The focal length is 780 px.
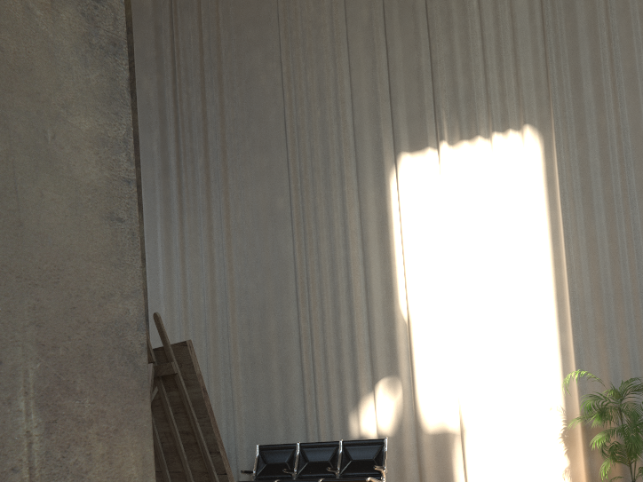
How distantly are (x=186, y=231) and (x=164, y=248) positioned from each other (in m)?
0.47

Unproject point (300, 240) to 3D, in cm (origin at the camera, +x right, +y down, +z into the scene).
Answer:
(-29, 0, 1092)

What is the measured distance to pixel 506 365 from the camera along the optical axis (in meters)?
9.45

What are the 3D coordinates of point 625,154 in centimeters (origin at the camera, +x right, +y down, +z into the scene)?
(344, -94, 923)

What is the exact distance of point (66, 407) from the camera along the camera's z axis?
7.98 ft

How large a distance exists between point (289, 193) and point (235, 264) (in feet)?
4.22

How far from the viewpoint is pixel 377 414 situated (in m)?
9.96

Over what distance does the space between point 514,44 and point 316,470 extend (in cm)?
570

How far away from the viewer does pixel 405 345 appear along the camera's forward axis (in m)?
10.0

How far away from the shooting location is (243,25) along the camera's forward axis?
468 inches

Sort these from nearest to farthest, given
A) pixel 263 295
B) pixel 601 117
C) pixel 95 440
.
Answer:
pixel 95 440 → pixel 601 117 → pixel 263 295

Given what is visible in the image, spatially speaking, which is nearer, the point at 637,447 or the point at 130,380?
the point at 130,380

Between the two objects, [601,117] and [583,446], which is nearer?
[583,446]

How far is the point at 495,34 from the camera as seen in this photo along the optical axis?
10197 millimetres

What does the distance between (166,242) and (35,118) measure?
943 cm

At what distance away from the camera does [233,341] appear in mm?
11080

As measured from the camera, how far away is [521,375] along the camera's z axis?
30.5 feet

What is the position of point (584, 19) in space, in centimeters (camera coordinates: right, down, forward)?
(305, -252, 974)

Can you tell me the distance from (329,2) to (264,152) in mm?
2149

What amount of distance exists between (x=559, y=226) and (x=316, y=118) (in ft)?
11.9

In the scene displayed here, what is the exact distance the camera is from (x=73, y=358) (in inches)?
98.8

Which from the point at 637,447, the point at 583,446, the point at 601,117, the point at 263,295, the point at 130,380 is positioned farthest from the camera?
the point at 263,295

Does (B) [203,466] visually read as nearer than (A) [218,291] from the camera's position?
Yes
